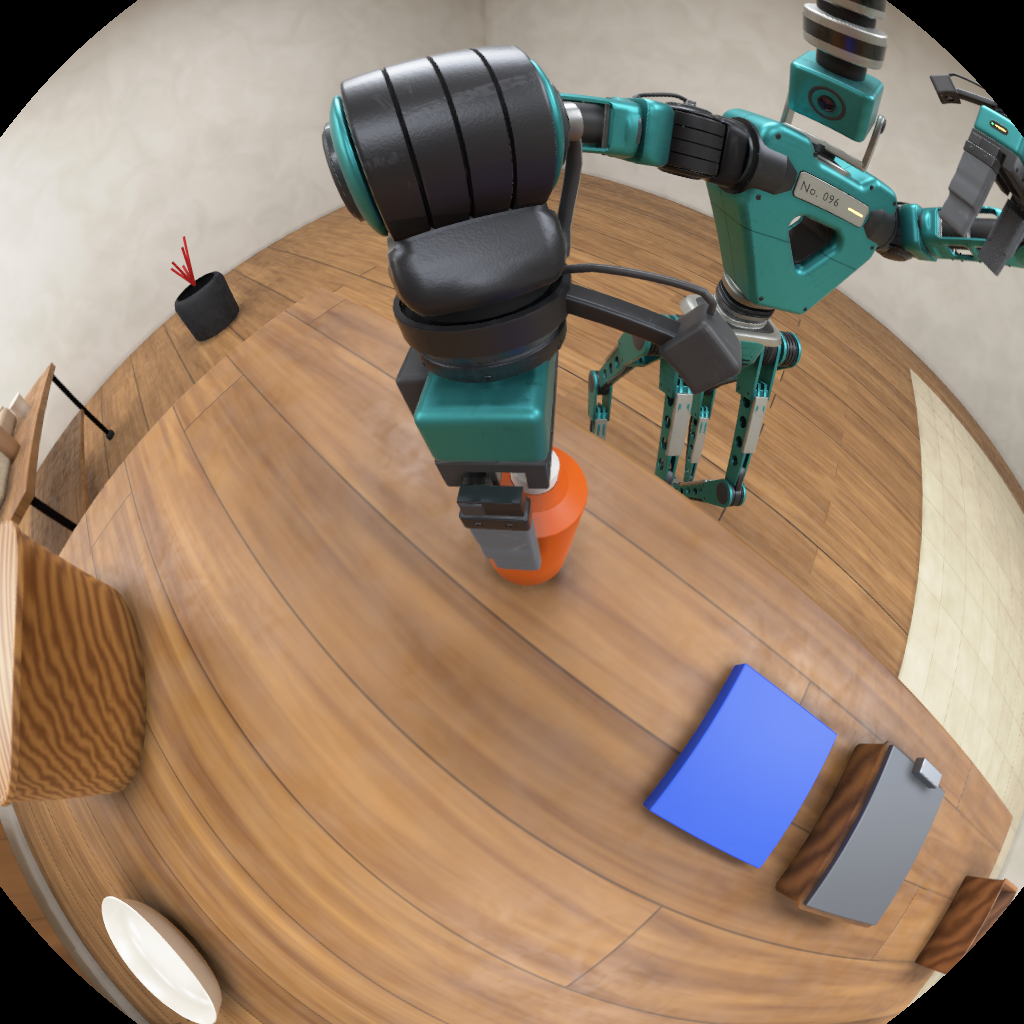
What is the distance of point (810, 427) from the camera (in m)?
1.498

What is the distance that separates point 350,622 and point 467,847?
223 millimetres

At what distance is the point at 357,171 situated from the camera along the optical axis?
0.205ft

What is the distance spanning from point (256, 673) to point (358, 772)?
0.136 meters

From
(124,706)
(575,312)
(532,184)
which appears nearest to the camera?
(532,184)

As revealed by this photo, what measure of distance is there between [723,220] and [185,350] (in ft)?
10.332

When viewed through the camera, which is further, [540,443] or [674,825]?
[674,825]

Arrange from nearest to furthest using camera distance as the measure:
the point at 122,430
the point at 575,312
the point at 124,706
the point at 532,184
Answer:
the point at 532,184, the point at 575,312, the point at 124,706, the point at 122,430

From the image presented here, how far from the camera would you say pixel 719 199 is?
350 millimetres

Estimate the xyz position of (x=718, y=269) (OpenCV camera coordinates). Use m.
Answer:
(1.539, -1.808, 2.158)

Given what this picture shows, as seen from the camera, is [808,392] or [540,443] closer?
[540,443]

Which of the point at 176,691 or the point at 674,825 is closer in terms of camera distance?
the point at 674,825

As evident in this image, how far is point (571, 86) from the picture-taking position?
2.247 meters

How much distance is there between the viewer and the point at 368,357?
0.458 m

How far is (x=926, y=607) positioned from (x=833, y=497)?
85.2cm

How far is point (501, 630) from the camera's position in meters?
0.311

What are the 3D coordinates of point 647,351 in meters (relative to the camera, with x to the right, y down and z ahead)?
(0.245, -0.290, 0.620)

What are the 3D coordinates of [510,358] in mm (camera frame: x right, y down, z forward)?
(-1, -55, 129)

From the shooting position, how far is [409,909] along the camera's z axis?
193 millimetres

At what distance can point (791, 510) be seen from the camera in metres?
1.297

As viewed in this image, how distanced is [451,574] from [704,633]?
0.774 ft

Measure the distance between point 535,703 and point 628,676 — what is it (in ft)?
0.266

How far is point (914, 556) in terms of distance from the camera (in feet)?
3.866
